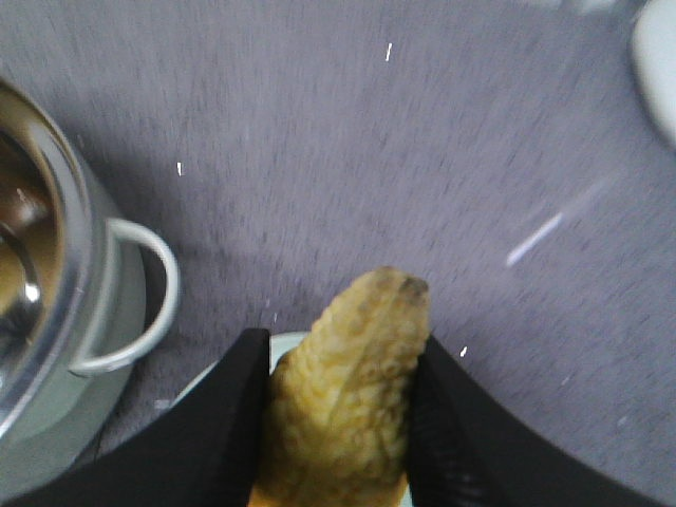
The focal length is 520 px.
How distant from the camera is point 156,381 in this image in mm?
321

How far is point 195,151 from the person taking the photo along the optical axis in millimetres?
393

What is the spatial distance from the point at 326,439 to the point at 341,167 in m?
0.33

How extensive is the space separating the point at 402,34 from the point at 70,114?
283mm

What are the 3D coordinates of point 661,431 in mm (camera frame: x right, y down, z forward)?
(232, 133, 371)

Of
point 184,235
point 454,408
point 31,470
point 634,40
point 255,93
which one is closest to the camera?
point 454,408

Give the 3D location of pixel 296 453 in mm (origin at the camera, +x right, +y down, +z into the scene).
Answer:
(-5, 28, 70)

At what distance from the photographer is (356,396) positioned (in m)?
0.09

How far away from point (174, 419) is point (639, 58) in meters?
0.54

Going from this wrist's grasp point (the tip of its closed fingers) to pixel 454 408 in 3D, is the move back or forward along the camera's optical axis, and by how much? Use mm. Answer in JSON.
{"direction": "back", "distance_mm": 40}

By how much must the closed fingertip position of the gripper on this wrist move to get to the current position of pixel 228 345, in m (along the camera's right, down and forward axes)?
(-0.067, 0.036, 0.217)

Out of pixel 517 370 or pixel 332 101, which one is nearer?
pixel 517 370

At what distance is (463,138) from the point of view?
43.5 cm

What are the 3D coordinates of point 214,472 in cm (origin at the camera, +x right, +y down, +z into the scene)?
(-1.5, 2.8, 6.5)

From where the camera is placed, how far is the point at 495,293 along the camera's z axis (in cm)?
39.0

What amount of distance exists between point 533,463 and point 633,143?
47.4 cm

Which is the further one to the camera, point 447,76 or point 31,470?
point 447,76

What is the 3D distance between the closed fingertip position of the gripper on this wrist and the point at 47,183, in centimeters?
18.7

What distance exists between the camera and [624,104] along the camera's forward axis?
477mm

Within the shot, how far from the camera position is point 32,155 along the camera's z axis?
0.24m

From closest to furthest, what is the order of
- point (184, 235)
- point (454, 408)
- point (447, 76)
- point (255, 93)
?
point (454, 408)
point (184, 235)
point (255, 93)
point (447, 76)

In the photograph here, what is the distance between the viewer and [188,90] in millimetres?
412

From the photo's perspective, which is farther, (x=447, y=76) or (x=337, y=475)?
(x=447, y=76)

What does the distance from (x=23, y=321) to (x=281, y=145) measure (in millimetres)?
210

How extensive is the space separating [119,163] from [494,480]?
372 mm

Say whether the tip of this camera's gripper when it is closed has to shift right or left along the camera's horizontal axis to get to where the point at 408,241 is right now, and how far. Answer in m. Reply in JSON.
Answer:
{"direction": "right", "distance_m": 0.056}

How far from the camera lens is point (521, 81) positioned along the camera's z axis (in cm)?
46.8
